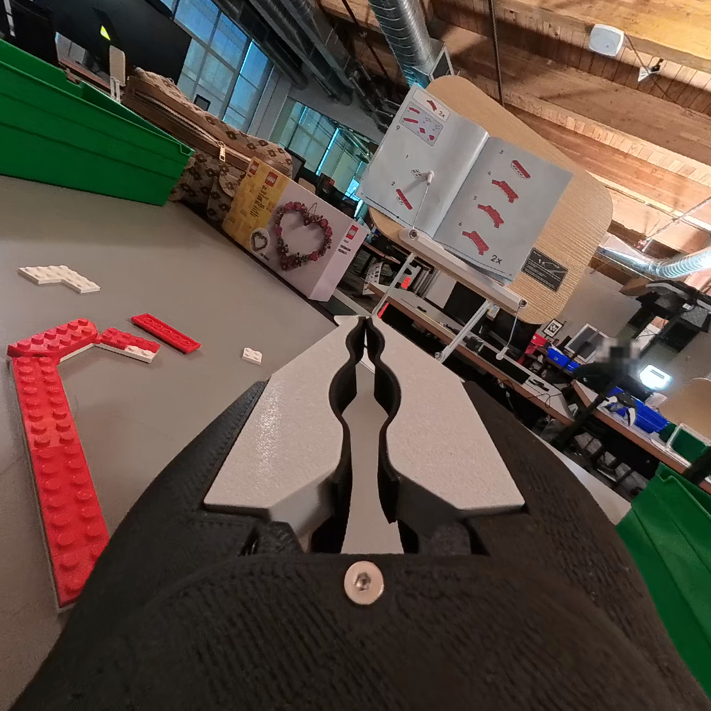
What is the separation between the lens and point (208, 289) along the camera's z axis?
38.1 cm

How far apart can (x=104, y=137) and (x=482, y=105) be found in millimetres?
486

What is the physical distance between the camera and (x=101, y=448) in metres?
0.167

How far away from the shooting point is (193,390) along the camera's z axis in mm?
233

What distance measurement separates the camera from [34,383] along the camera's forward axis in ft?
0.557

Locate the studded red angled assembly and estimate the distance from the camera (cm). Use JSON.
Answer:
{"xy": [56, 417], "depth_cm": 16.1}

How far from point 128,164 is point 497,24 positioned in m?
5.039

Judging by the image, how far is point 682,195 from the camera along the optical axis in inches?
161.24

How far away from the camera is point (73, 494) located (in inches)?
5.44

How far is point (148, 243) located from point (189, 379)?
0.258 meters

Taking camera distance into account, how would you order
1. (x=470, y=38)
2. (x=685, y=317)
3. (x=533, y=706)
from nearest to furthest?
(x=533, y=706)
(x=685, y=317)
(x=470, y=38)

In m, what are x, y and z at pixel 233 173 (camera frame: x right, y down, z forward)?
(-0.229, -0.348, 0.641)

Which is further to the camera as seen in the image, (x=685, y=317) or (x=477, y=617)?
(x=685, y=317)

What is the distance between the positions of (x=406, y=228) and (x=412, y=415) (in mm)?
416

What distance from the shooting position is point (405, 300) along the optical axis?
1946 mm

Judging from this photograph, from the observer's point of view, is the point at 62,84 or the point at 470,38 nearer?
the point at 62,84

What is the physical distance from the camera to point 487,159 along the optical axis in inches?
17.84

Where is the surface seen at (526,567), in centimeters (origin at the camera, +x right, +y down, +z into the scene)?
(2.8, 3.4, 5.5)
